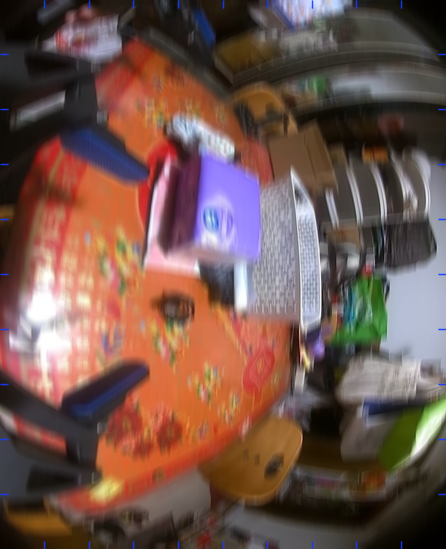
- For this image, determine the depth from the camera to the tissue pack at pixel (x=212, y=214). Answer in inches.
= 8
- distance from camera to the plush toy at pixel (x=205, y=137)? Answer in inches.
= 10
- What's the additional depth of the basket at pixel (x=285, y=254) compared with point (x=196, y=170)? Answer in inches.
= 5
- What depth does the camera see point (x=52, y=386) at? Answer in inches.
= 5
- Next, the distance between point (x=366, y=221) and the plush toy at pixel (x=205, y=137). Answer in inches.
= 28
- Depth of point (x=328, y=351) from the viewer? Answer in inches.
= 41
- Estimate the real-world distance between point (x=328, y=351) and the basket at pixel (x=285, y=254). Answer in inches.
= 41
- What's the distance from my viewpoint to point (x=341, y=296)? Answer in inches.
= 25
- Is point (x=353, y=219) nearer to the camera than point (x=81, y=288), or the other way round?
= point (x=81, y=288)
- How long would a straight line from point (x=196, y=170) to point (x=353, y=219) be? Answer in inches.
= 27
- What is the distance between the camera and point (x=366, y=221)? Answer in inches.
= 25
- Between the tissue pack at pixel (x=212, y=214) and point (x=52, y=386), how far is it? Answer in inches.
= 9
